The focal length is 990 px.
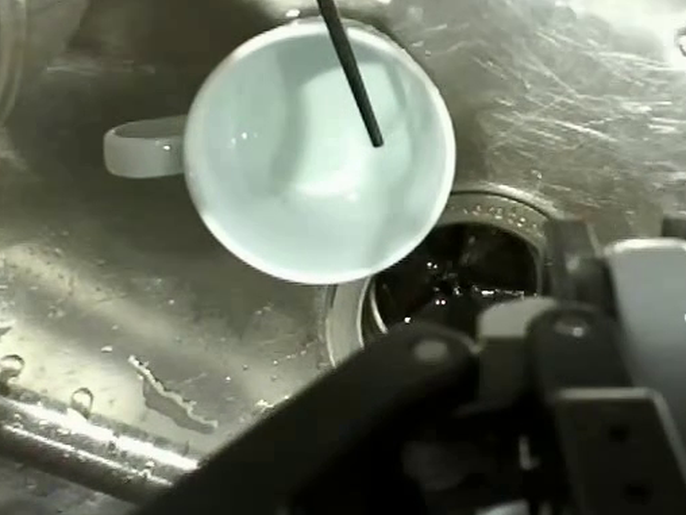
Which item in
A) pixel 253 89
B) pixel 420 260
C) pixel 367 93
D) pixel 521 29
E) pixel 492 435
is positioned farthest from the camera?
pixel 420 260

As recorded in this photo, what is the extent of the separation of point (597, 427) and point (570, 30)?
0.990 feet

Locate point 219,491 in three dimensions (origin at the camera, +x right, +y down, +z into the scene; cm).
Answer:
(-1.2, 2.3, 10.0)

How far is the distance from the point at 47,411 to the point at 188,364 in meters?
0.060

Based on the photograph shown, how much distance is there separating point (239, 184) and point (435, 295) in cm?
10.8

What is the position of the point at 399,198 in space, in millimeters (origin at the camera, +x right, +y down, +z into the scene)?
(20, -21, 347)

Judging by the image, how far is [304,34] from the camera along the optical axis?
12.38 inches

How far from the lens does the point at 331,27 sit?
0.996 feet

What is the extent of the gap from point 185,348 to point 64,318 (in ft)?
0.164

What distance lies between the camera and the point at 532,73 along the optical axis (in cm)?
38.0

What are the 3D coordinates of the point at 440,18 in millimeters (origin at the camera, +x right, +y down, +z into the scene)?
(38, -92, 374)

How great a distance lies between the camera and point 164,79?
0.387 metres

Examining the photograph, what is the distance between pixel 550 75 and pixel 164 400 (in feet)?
0.690

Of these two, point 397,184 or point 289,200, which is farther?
point 289,200

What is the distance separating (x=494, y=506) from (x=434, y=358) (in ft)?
0.071

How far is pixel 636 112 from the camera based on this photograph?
0.383m

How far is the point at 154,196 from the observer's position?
404mm

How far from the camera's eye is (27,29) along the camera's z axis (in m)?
0.228

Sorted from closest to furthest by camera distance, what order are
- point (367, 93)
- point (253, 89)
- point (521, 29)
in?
point (367, 93)
point (253, 89)
point (521, 29)

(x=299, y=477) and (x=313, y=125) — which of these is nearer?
(x=299, y=477)

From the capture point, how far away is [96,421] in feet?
1.419

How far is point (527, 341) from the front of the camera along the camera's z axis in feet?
0.412

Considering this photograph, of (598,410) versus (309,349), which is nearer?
(598,410)
